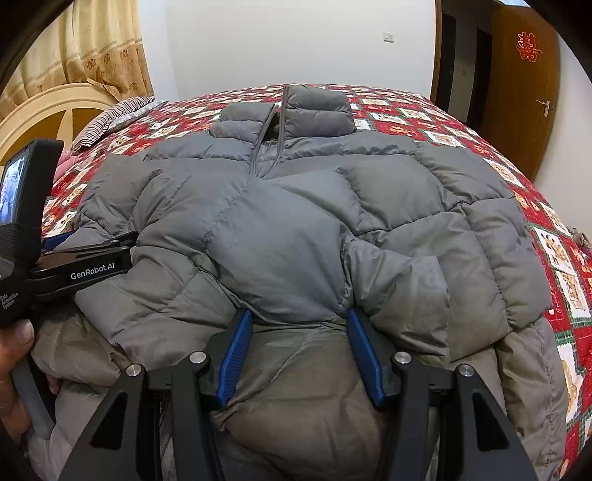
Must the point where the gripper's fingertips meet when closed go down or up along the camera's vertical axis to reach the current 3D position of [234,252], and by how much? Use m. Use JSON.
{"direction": "up", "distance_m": 0.038}

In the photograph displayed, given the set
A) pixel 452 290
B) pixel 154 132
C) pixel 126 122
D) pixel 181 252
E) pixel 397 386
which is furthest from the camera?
pixel 126 122

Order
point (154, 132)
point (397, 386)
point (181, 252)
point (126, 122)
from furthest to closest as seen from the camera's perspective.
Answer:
point (126, 122) > point (154, 132) > point (181, 252) > point (397, 386)

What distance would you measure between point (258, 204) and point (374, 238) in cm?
7.3

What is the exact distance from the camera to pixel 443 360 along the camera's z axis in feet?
0.253

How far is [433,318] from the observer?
89 millimetres

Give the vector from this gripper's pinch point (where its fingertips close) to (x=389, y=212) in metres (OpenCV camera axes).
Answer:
(0.059, -0.065, 0.010)

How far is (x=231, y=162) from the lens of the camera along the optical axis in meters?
0.220

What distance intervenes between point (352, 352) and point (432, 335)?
0.038m

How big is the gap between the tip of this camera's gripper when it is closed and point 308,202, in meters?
0.071

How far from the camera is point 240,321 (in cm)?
10.1

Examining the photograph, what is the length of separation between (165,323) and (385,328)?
0.358 feet

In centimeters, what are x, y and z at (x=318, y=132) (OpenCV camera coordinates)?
(2.5, -14.8, 24.5)

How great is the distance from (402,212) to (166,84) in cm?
247.8

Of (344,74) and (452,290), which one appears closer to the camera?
(452,290)

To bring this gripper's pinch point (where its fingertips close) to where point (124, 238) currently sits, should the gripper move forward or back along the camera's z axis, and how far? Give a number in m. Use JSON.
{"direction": "forward", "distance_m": 0.025}

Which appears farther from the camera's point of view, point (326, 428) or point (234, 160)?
point (234, 160)

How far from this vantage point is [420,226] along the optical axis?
0.128 metres

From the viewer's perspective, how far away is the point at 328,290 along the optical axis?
0.113 meters

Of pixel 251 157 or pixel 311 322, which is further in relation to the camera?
pixel 251 157

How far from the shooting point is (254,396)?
0.081 metres

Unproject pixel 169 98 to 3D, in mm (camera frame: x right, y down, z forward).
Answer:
(-1262, -1531, 1570)

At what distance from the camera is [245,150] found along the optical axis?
0.241 m

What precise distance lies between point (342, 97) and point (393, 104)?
0.436 meters

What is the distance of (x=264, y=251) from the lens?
0.119 m

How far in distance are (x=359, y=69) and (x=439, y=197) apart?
2066 millimetres

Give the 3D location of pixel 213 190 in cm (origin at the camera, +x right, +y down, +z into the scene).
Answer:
(-5.8, -4.4, 14.4)
